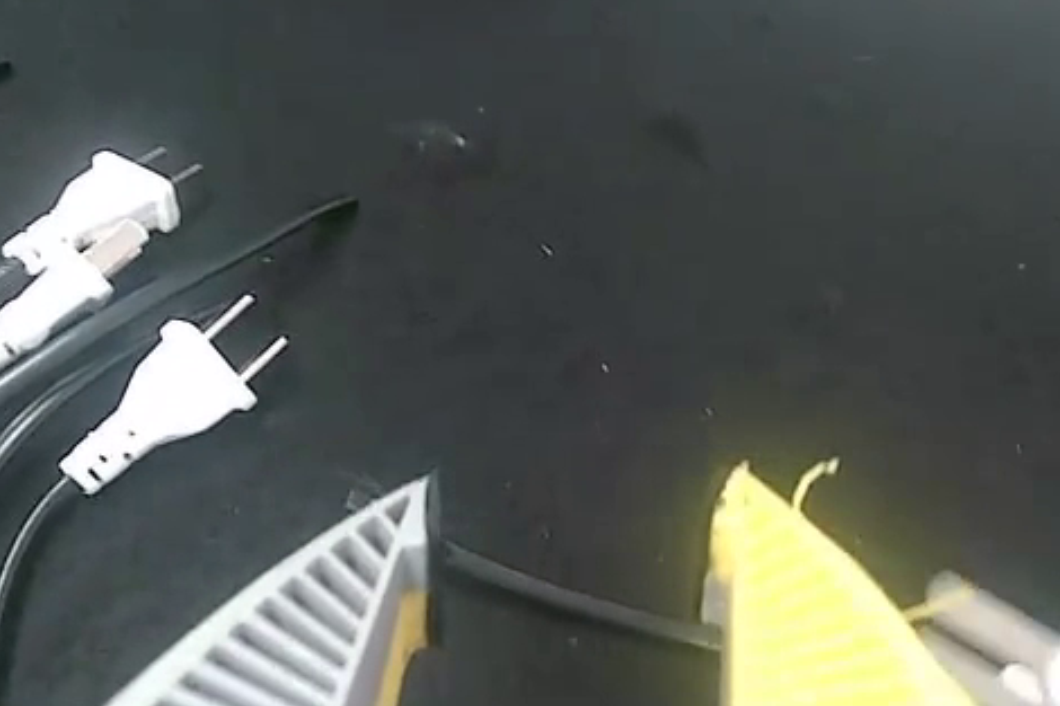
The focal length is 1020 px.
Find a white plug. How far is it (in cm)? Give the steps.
Position in the image: (186, 384)
Edges: (147, 356), (189, 436)
Span in pixels = sqrt((189 - 147)**2 + (436 - 356)**2) = 90 px
Actual span ~ 1.9 cm
Distance = focal length * actual span / span in pixels = 1020 * 1.9 / 90 = 21.5 cm
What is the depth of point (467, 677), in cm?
20.9
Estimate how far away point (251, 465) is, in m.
0.229
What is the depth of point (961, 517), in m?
0.256
